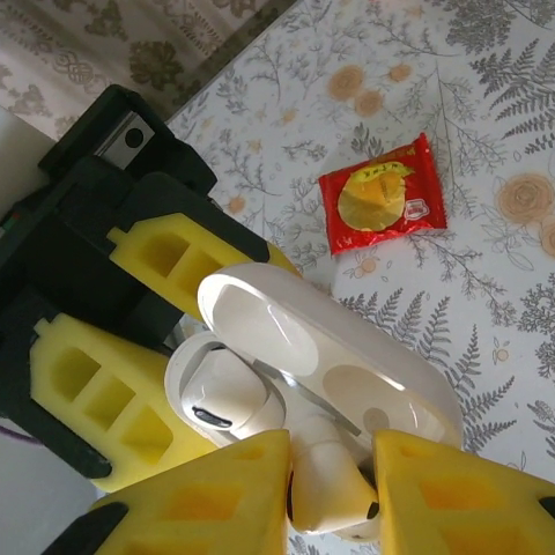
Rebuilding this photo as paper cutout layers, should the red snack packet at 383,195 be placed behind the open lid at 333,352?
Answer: Yes
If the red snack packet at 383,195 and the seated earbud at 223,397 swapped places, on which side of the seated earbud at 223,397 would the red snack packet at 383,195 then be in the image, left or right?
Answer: Left
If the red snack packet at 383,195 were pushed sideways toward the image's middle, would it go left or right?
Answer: Left
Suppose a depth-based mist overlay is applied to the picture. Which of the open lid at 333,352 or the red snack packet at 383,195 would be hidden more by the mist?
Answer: The red snack packet
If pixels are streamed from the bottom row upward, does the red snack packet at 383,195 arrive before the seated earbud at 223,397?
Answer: No
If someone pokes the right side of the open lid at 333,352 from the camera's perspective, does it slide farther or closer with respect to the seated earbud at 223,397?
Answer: Closer
